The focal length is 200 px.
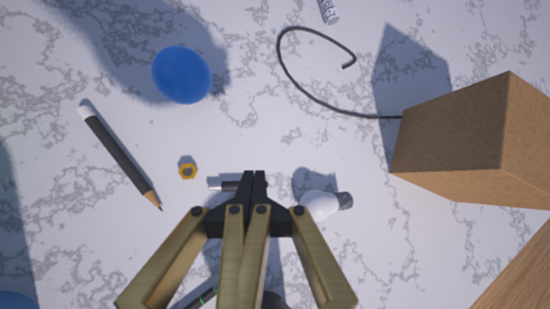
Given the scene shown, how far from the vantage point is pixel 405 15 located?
10.31 inches

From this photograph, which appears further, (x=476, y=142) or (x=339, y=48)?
(x=339, y=48)

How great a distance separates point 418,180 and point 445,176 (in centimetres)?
3.6

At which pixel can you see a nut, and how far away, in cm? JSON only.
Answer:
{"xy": [183, 167], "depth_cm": 16.3}

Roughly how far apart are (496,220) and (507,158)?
0.196 meters

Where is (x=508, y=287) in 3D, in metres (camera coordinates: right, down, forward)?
(1.485, 0.845, 1.282)

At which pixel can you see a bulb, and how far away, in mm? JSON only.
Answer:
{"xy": [326, 202], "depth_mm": 171}

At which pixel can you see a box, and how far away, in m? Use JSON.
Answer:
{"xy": [479, 144], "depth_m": 0.152}

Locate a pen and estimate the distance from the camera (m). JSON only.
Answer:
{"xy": [118, 154], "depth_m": 0.150}

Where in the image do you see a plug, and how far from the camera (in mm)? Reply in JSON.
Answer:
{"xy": [226, 186], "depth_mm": 168}

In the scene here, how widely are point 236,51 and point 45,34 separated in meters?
0.145

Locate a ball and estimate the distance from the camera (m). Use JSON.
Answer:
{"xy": [181, 75], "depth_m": 0.138}

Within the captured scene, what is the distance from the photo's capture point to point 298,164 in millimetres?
197

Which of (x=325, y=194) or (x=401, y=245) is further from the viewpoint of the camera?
(x=401, y=245)

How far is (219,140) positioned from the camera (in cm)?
18.0

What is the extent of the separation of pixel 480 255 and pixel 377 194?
16.6 cm

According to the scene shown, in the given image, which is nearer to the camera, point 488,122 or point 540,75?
point 488,122

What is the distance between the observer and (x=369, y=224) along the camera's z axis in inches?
8.30

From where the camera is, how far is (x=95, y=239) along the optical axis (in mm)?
148

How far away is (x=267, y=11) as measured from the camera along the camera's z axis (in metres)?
0.208

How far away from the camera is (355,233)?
205 mm

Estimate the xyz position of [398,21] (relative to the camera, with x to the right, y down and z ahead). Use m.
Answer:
(0.158, -0.171, 0.257)

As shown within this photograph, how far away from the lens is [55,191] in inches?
5.69
